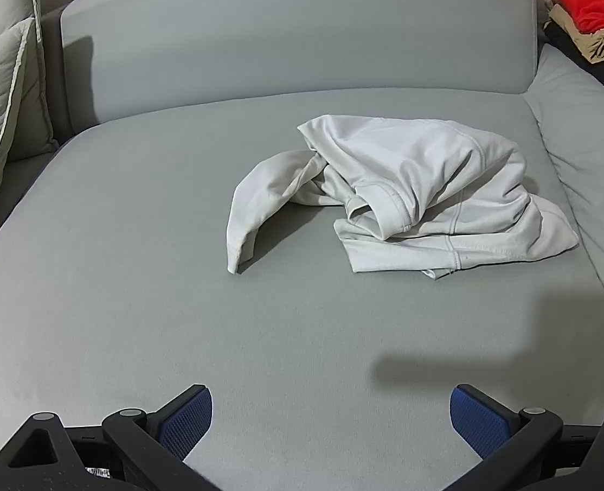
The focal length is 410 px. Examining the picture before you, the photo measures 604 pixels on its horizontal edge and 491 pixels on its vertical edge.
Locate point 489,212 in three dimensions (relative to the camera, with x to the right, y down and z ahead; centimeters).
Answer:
(16.2, -3.1, 32.8)

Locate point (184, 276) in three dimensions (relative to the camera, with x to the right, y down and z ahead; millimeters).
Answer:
(-107, 27, 359)

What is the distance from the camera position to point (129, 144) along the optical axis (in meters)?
0.584

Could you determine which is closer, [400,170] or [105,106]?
[400,170]

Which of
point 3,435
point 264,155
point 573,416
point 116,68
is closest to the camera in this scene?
point 573,416

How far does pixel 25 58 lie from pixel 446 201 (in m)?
0.757

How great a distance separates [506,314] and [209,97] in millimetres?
611

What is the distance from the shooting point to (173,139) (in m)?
0.566

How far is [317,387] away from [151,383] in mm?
131

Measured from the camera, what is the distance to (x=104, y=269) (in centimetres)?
38.7

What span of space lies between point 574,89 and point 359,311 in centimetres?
48.9

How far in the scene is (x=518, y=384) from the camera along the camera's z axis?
240 mm

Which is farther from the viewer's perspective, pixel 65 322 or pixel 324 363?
pixel 65 322

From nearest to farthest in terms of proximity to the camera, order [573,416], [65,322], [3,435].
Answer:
[573,416] → [3,435] → [65,322]

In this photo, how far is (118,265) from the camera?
386 millimetres

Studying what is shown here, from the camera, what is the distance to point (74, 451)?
6.8cm

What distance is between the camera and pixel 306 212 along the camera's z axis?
0.401 m

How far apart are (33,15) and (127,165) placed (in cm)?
45.7

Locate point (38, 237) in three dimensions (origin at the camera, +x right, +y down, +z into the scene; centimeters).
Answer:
(-34.8, -1.8, 45.8)

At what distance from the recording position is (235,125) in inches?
22.01

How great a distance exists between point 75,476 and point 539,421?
0.102 meters

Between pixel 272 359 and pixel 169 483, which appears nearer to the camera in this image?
pixel 169 483

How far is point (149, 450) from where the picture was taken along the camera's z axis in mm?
73
